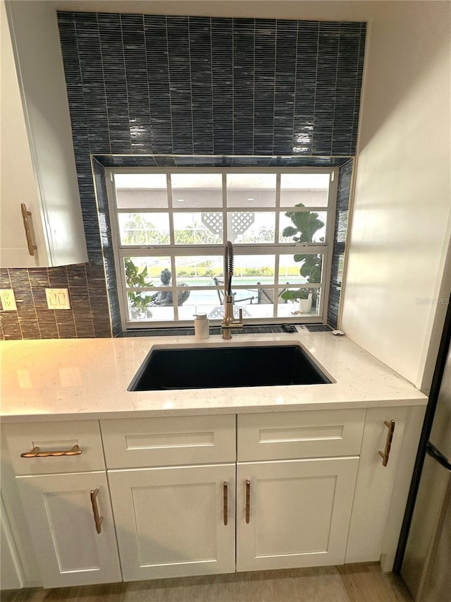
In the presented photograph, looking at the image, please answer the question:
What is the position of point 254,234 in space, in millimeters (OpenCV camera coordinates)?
(184, -416, 1584)

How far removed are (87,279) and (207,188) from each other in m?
0.87

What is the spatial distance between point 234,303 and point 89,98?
1296 mm

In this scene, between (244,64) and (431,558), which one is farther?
(244,64)

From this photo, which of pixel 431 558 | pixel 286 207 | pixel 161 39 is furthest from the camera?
pixel 286 207

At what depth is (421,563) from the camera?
978mm

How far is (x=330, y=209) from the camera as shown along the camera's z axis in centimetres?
155

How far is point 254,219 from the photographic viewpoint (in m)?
1.57

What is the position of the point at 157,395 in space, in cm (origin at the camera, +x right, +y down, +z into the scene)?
(-25, 35, 92)

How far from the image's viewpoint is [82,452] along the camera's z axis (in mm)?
894

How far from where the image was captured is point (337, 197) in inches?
60.0

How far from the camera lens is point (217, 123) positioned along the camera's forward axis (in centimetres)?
127

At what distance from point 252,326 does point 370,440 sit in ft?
2.83

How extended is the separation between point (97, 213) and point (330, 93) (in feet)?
4.38

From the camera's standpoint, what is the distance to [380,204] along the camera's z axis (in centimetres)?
114

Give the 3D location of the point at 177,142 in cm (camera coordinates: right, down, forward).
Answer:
(-24, -80, 127)

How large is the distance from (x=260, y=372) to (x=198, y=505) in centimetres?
68

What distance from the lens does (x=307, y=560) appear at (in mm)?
1070

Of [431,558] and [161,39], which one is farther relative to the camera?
[161,39]

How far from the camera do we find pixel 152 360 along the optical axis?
1.34 meters

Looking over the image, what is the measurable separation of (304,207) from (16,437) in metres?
1.74

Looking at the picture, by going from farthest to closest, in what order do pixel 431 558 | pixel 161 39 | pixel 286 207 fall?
pixel 286 207, pixel 161 39, pixel 431 558

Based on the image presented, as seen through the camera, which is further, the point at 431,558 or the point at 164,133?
the point at 164,133
